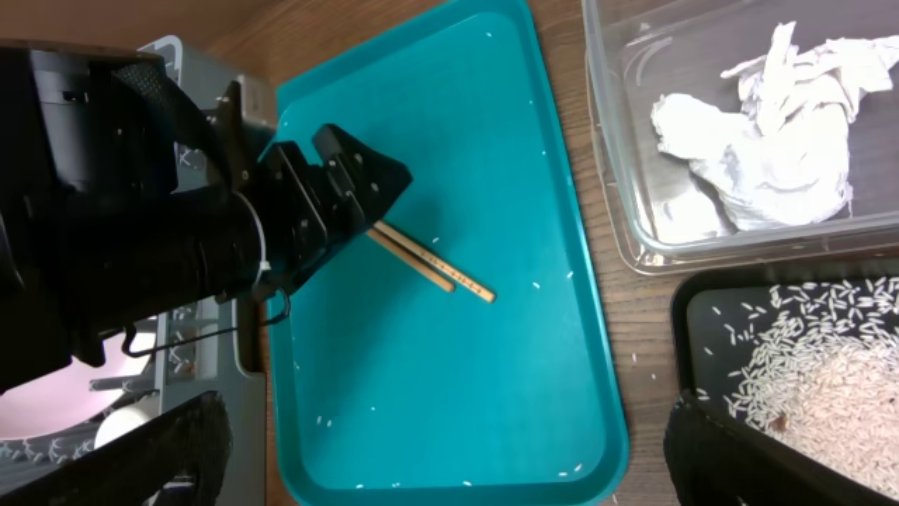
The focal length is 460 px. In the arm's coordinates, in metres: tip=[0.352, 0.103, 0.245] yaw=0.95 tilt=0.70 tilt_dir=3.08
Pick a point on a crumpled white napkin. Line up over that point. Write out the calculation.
Crumpled white napkin: at (773, 127)
Where the gripper would land: (592, 350)
Offset right in the picture: about 0.110 m
Offset up in the picture: about 0.132 m
Picture right, in the arm's axes = (cos(yaw), sin(yaw)) = (cos(0.95), sin(0.95)) = (0.582, 0.813)
Picture up, in the arm's axes = (-sin(yaw), cos(yaw)) = (-0.813, 0.582)
Move = offset right * picture right + offset up * picture up = 0.110 * (0.582, 0.813) + 0.132 * (-0.813, 0.582) = (-0.043, 0.166) m
Goal = tip + move = (0.352, 0.103) + (-0.043, 0.166) = (0.309, 0.269) m
Length of the move = sqrt((-0.043)^2 + 0.166^2) = 0.171 m
Lined up before moving (within 0.02 m)? 0.171 >= 0.02, so no
